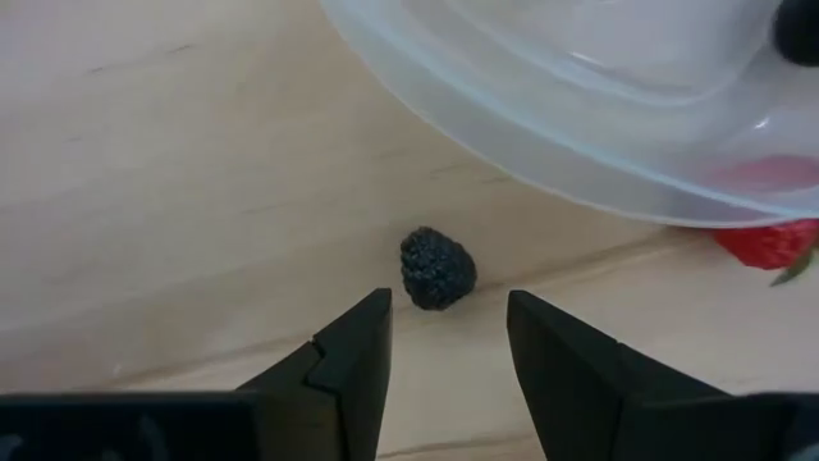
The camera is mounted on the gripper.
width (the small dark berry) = 25 millimeters
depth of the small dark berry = 140 millimeters
